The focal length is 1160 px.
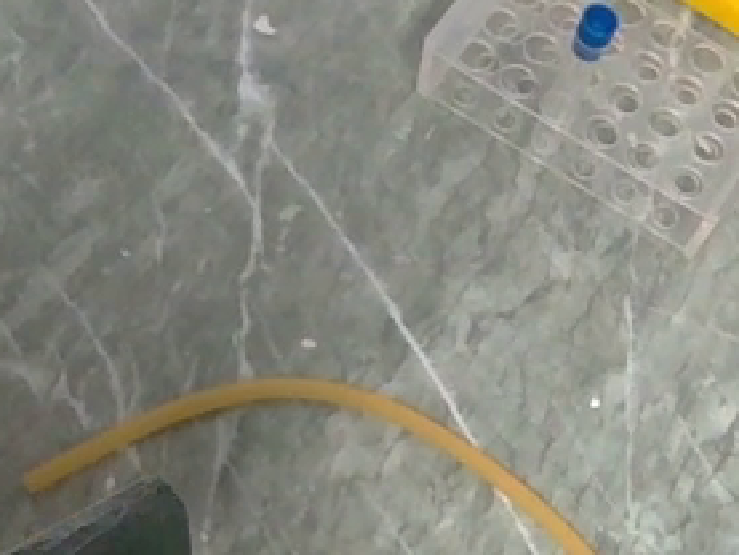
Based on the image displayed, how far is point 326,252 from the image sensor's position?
0.445m

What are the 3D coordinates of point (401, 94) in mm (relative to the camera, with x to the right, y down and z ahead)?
(15, -74, 480)

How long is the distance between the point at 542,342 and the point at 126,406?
0.501ft

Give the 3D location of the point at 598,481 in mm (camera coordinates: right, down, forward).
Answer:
(84, 74, 411)

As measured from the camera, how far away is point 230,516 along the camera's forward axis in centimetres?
39.9

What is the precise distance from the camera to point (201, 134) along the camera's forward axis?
46.3 centimetres

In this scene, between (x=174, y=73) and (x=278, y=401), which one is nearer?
(x=278, y=401)

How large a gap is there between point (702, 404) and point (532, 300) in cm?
7.7

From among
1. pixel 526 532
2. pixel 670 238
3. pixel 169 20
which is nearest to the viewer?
pixel 526 532

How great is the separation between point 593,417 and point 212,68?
8.07 inches

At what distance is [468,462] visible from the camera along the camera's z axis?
1.336ft

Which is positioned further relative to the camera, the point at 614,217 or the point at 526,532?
the point at 614,217

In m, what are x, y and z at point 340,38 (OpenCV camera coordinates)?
(-0.010, -0.098, 0.489)

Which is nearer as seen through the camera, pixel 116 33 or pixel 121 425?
pixel 121 425

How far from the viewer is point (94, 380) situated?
41.7 centimetres

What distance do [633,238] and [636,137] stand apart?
0.043 metres

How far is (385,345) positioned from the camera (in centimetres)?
43.0

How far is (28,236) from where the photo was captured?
440 mm

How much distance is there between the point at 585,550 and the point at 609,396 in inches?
2.46

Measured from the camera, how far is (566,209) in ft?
1.513

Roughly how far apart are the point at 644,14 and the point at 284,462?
0.240 metres

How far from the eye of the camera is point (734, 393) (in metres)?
0.431

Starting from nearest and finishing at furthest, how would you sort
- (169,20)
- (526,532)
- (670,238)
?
(526,532) → (670,238) → (169,20)
